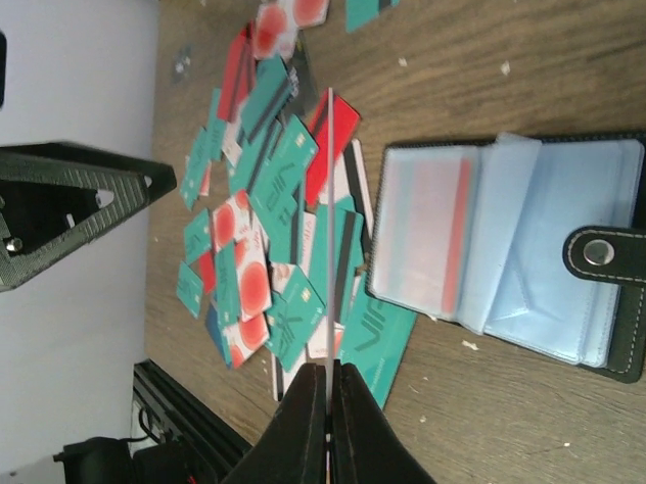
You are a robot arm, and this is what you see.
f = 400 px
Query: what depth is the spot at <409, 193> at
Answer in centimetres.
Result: around 24.1 cm
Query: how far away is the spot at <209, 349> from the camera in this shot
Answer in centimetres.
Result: around 49.4 cm
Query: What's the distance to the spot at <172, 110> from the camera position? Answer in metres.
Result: around 0.633 m
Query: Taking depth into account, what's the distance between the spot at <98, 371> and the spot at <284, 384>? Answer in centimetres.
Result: around 53.7 cm
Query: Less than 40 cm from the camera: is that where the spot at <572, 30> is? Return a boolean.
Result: true
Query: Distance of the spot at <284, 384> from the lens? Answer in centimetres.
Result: around 36.2 cm
